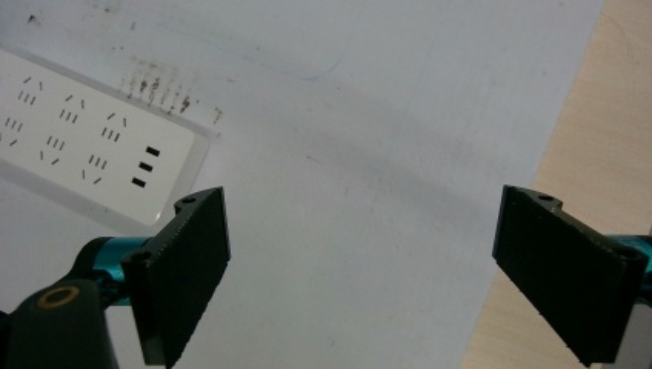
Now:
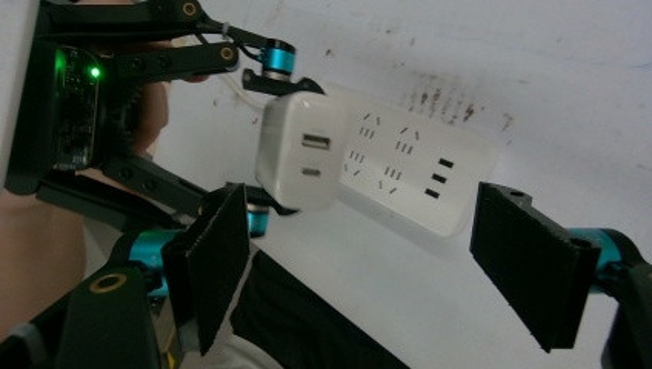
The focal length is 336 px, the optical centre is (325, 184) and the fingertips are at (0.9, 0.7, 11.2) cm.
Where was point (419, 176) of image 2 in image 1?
[125, 164]
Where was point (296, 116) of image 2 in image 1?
out of view
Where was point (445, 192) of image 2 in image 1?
[151, 181]
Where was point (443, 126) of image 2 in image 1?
[152, 115]
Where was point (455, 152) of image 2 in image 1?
[163, 141]
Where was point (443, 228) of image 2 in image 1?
[148, 217]
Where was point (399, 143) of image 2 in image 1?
[105, 130]
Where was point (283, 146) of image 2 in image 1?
out of view
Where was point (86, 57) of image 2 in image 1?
out of view
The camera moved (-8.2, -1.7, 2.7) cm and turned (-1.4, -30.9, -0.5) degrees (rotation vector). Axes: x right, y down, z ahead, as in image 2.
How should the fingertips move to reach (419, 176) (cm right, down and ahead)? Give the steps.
In image 1: (125, 164)
Lens distortion: small
Corrected for the turn = (125, 164) rotated by (1.4, 30.9, 0.5) degrees = (326, 158)
Parallax in x = 326 - 419 = -93 px
Pixels from centre = 326 - 325 = 1 px
Depth = (focal length · move right - pixels from centre · move ahead) / parallax = (336 · (-8.2) - 1 · 2.7) / (-93) = (-2755.2 - 2.7) / (-93) = -2757.9 / (-93) = 29.7 cm
Right of the camera = (x - centre x) · depth / focal length = (419 - 325) · 29.7 / 336 = 8.3 cm
Down from the camera = (y - centre y) · depth / focal length = (176 - 184) · 29.7 / 336 = -0.7 cm
From the fingertips = (right, down, depth) - fingertips = (8.3, -0.7, 29.7) - (0.9, 0.7, 11.2) = (7.4, -1.4, 18.5) cm
Would the fingertips close on that exact spot? no
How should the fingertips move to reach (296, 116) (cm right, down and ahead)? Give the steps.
In image 1: out of view, so can't triangulate
Depth by eye ≈ 14.3 cm
Right of the camera = (x - centre x) · depth / focal length = (296 - 325) · 14.3 / 336 = -1.2 cm
Down from the camera = (y - centre y) · depth / focal length = (116 - 184) · 14.3 / 336 = -2.9 cm
From the fingertips = (right, down, depth) - fingertips = (-1.2, -2.9, 14.3) - (0.9, 0.7, 11.2) = (-2.1, -3.6, 3.1) cm
Would the fingertips close on that exact spot? no
